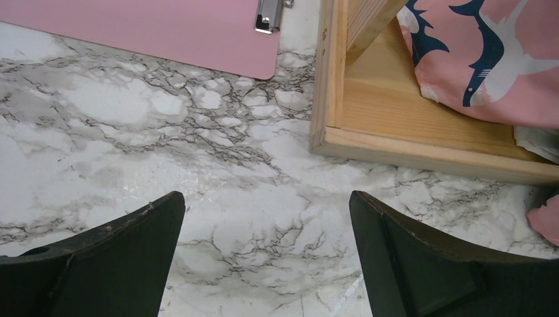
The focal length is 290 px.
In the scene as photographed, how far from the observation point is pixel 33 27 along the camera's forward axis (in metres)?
0.279

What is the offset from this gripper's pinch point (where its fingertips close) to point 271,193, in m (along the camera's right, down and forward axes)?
(-0.004, 0.015, 0.156)

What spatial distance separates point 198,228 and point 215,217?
0.019 meters

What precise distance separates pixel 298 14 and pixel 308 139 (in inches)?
6.21

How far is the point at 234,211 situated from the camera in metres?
0.293

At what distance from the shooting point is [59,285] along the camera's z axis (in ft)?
0.210

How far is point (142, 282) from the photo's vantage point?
0.102 meters

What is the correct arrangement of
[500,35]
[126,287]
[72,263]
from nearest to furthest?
1. [72,263]
2. [126,287]
3. [500,35]

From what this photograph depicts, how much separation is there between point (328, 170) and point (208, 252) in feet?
0.507

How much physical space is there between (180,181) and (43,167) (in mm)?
124

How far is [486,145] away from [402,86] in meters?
0.139

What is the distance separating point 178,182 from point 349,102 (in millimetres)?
211

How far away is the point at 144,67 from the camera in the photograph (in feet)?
0.973

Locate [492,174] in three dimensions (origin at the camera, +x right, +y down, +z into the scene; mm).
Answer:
(254, 15, 340)

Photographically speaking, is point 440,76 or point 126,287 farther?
point 440,76

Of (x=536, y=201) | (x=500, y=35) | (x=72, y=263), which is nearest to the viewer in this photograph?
(x=72, y=263)

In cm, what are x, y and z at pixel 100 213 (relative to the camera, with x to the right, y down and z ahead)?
(-17.1, 4.9, 26.6)

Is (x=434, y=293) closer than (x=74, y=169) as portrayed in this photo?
Yes

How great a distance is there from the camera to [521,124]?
32.4 centimetres

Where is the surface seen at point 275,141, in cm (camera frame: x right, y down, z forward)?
(-0.7, -2.2, 31.5)

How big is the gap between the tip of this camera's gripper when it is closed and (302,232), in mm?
169

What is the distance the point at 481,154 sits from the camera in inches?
12.18

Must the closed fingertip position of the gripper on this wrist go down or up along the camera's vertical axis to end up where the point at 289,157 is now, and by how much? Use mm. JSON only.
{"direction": "up", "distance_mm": 24}

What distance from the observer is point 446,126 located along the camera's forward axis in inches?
14.25

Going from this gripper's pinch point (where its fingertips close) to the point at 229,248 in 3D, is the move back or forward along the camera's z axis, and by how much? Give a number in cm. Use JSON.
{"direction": "forward", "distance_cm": 13.7}

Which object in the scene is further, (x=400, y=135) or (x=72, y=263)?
(x=400, y=135)

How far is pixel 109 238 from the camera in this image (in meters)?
0.084
